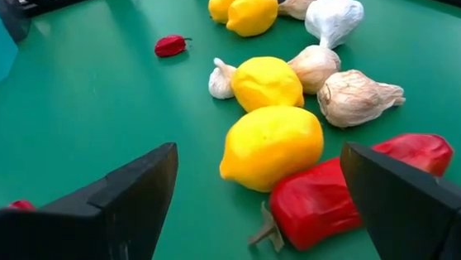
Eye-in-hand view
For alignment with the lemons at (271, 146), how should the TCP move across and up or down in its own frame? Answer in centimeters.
right by 1.3 / down by 2.2
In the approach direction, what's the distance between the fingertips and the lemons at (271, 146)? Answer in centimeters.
4.9
